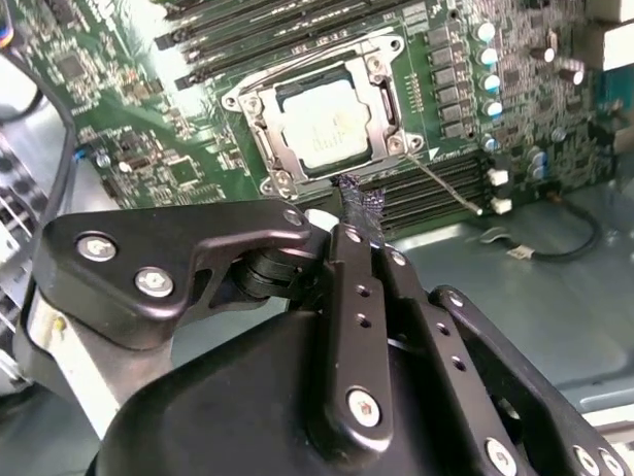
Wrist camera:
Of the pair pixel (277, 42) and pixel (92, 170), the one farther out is pixel (92, 170).
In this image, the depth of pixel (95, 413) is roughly 68 mm.
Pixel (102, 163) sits 245 mm from the camera.
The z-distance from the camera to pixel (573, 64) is 216 mm.
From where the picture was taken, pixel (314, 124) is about 226 mm away.
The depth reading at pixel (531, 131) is 237 mm.
